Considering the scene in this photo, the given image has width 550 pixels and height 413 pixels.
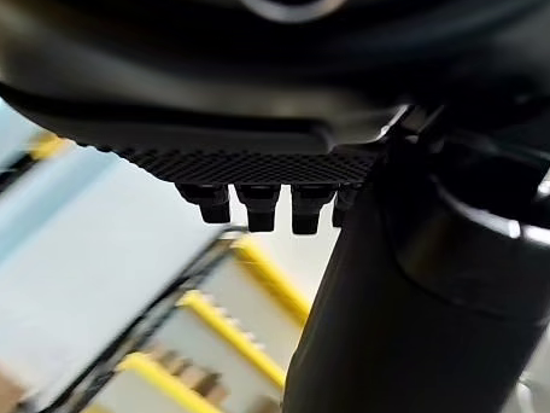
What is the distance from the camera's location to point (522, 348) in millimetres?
70

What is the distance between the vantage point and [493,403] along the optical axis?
0.244ft

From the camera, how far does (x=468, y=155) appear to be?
0.07 meters

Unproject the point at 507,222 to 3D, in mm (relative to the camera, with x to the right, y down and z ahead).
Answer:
(41, 3, 63)

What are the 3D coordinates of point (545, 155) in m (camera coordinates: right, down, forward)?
(0.050, -0.009, 0.067)

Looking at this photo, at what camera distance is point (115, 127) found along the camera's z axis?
0.236ft

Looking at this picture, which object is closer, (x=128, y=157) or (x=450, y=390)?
(x=450, y=390)

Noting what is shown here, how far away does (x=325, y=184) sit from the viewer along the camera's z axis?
141mm

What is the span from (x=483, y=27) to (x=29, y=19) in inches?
2.78

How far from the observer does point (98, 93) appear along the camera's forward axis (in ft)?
0.22

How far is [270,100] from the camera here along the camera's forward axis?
0.216 ft

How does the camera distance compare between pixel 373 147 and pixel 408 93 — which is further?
pixel 373 147

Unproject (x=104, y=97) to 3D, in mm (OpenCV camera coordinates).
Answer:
(-30, -19, 67)

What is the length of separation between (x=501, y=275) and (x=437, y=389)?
0.03m

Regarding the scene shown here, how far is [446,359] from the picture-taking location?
7.1cm

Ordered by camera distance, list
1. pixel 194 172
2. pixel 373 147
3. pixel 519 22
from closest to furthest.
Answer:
1. pixel 519 22
2. pixel 373 147
3. pixel 194 172

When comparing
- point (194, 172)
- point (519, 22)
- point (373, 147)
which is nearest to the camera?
point (519, 22)

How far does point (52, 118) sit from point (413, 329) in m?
0.08

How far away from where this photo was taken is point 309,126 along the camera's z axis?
0.07m

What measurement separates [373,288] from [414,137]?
0.03m

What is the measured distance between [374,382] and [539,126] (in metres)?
0.06

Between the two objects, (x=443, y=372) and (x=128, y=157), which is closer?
(x=443, y=372)

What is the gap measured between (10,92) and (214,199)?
0.09 metres
